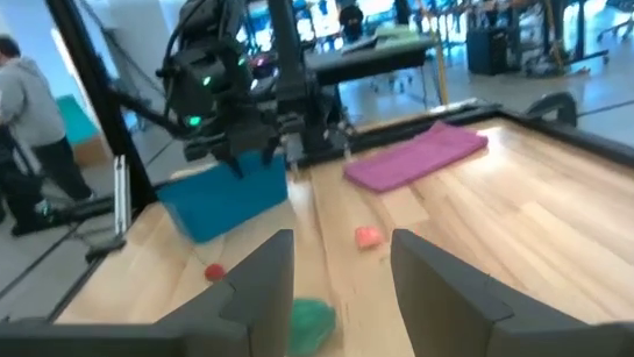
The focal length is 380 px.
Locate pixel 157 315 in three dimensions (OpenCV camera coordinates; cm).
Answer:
(-17.5, 15.1, 41.0)

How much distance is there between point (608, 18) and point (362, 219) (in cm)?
503.6

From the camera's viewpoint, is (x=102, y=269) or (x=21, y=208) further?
(x=21, y=208)

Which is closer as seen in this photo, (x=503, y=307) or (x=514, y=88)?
(x=503, y=307)

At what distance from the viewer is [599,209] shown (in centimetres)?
40.2

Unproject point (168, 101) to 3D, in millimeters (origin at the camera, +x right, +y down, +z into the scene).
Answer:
(-188, -97, 469)

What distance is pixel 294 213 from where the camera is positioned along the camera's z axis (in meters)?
0.563

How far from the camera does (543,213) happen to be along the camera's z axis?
1.381ft

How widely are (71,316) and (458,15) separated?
4.741 meters

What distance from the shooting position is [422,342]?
0.276 feet

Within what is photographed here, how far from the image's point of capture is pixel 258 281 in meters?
0.071

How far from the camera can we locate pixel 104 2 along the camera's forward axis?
397.1 centimetres

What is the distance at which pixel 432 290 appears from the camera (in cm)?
7.9

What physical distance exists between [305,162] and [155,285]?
36.3 cm

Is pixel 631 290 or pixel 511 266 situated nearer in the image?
pixel 631 290

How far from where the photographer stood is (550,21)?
381.3 centimetres

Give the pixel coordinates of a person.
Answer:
(23, 104)

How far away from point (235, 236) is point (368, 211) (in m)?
0.192
